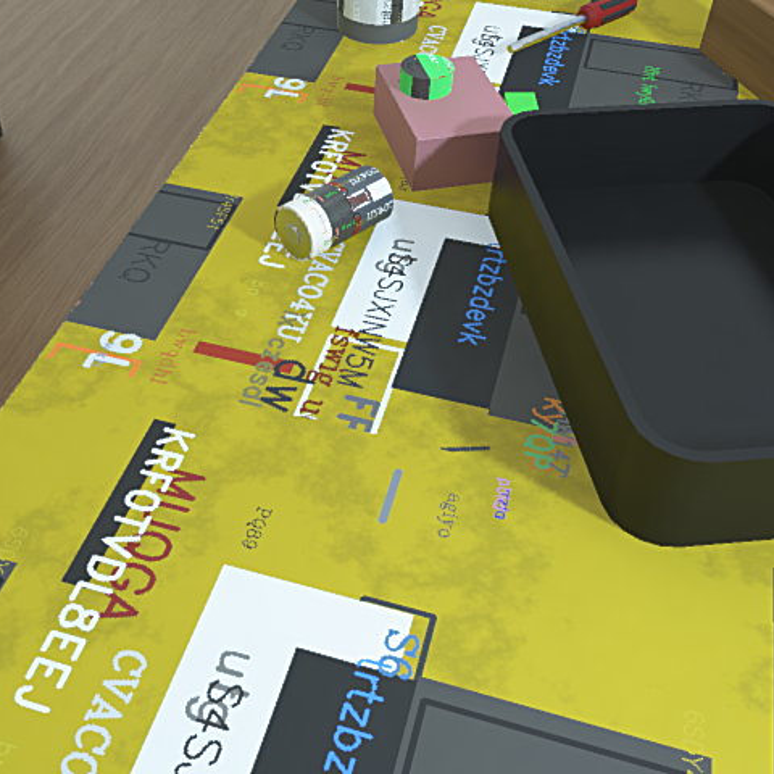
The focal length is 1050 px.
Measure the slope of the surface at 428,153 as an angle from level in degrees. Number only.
90
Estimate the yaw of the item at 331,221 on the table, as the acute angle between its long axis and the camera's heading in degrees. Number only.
42
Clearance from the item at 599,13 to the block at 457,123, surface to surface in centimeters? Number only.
6.8
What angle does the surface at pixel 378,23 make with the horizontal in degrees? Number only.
89
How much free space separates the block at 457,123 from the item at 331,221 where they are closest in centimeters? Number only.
3.6
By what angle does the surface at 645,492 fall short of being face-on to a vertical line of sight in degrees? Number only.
90
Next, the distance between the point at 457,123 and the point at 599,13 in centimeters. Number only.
22.9
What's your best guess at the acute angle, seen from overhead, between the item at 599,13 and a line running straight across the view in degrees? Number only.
41
